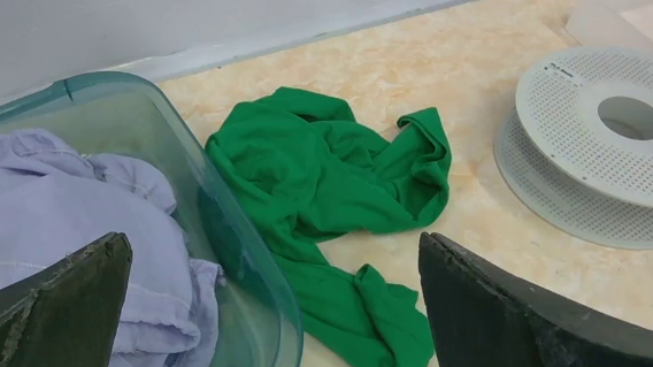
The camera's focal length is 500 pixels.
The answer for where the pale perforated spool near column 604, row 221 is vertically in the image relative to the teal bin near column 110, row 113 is down.
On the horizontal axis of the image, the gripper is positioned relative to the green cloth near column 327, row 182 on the left.
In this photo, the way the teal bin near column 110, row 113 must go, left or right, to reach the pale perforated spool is right.
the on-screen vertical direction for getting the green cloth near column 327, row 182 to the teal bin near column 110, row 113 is up
